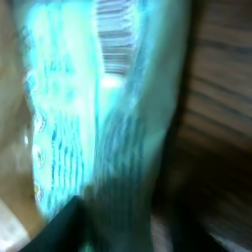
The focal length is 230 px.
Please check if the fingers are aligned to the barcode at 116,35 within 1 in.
No
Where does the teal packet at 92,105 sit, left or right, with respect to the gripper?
Left
